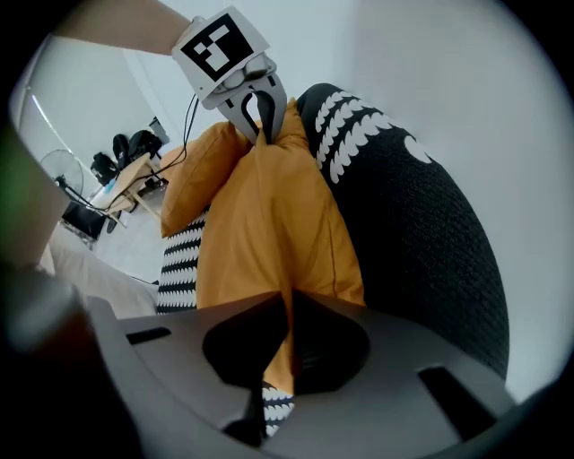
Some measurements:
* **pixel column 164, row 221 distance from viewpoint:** 30.6 centimeters
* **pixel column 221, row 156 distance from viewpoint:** 27.3 centimeters
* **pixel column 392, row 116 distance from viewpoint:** 13.3 centimeters
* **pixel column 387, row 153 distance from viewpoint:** 12.3 centimeters
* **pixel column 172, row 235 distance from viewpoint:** 41.5 centimeters
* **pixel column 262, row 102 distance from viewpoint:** 16.7 centimeters
